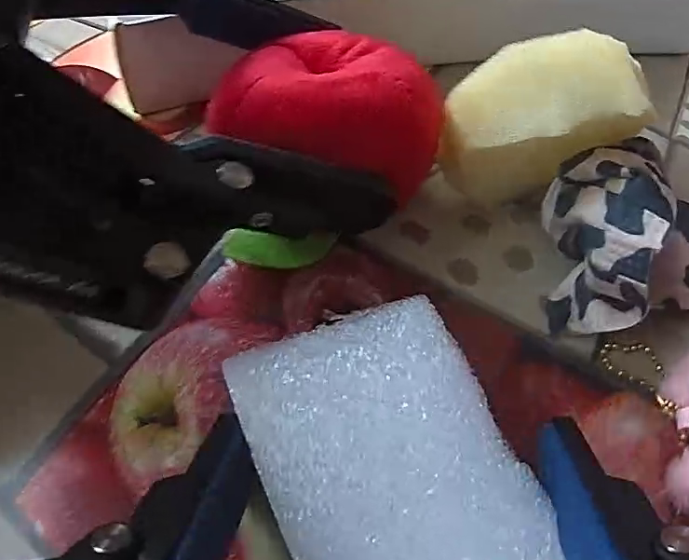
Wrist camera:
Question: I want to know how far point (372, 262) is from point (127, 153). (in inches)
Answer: 3.3 inches

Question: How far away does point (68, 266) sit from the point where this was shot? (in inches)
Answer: 3.5 inches

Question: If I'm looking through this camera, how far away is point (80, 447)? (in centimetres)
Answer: 12.6 centimetres

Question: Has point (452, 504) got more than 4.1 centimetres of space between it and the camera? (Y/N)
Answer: Y

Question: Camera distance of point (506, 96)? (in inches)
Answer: 5.6 inches

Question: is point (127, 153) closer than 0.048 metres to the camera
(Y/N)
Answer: N

